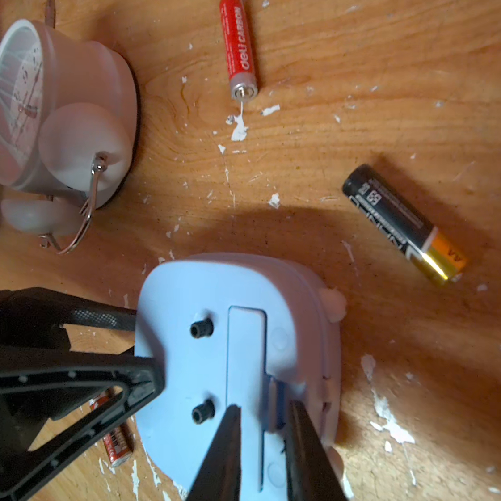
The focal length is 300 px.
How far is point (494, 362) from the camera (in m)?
0.100
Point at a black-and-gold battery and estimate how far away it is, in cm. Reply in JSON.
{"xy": [410, 232], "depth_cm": 10.2}
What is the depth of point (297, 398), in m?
0.098
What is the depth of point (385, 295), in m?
0.119
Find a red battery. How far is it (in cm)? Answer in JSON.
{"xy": [234, 19], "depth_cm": 14.9}
